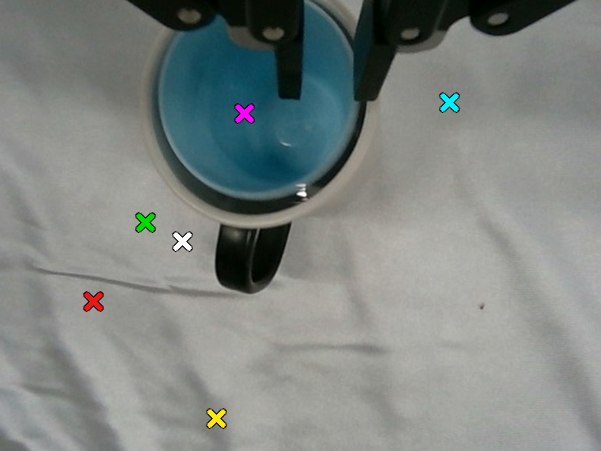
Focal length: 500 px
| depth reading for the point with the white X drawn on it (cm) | 28.7 |
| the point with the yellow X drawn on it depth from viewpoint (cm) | 28.5 |
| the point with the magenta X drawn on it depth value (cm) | 23.2 |
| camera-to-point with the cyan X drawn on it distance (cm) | 25.4 |
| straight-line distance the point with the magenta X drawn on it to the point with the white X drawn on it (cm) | 9.2 |
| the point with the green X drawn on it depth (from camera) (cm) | 29.2 |
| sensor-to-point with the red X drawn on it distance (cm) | 30.0 |
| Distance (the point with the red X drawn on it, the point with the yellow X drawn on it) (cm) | 10.3 |
